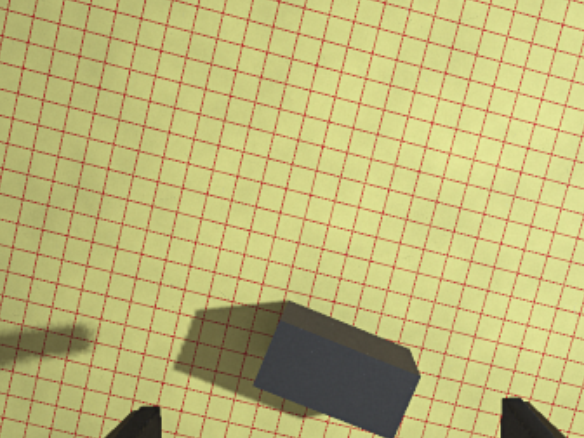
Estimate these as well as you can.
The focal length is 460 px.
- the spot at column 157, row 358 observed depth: 30.7cm
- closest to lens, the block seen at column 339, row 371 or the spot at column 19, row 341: The block seen at column 339, row 371
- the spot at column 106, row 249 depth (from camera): 30.5cm
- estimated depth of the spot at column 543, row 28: 26.3cm
